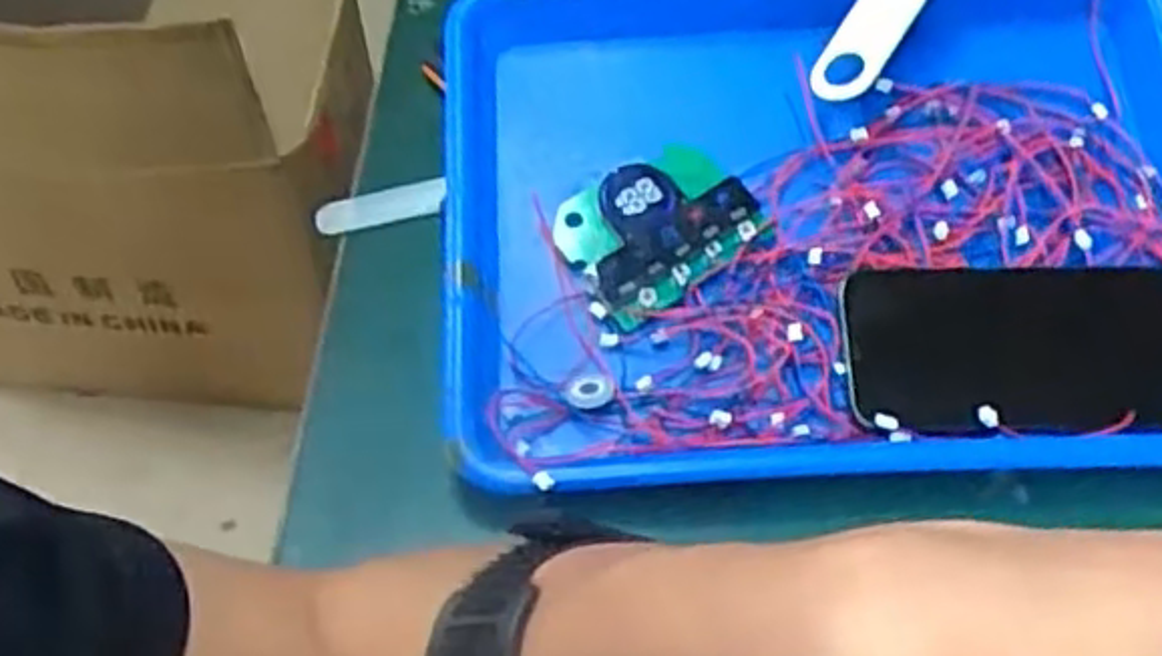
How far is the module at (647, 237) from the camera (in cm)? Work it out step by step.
Opposite edges: (589, 307), (757, 201)
True span ≈ 8.8 cm
Span in the image = √((757 − 589)² + (307 − 201)²) = 199 px
Focal length ≈ 1150 px
Distance = focal length × true span / span in the image = 1150 × 8.8 / 199 = 50.9 cm
